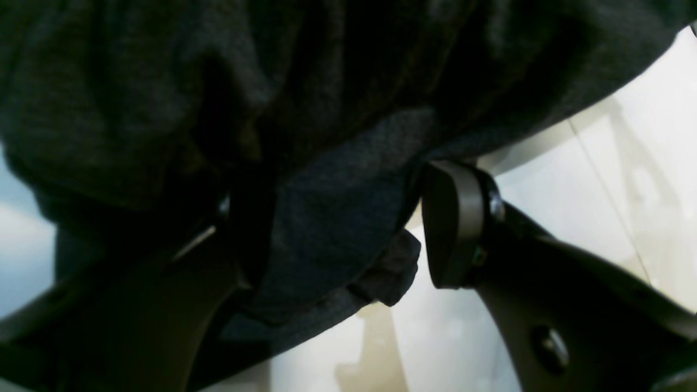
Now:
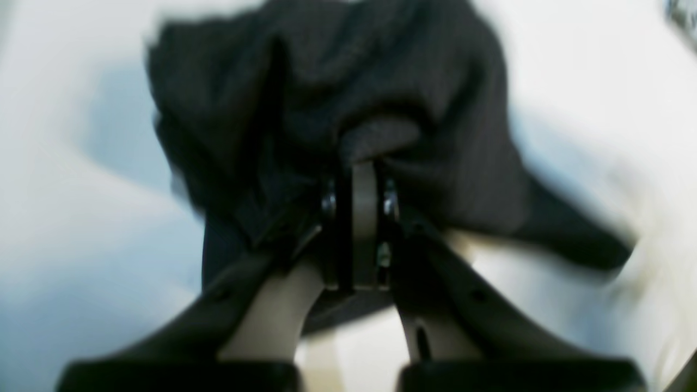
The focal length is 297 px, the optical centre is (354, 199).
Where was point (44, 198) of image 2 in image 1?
out of view
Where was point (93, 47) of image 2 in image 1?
out of view
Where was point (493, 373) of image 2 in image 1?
on the gripper
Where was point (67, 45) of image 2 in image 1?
out of view
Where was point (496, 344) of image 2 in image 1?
on the gripper
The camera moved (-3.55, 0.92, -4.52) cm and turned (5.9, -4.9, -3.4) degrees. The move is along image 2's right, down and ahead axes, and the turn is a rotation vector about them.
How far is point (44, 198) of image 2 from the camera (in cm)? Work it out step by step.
In image 1: out of view, so can't triangulate
Depth ≈ 19.3 cm
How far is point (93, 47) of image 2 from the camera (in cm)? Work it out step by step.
In image 1: out of view, so can't triangulate
Depth ≈ 21.6 cm
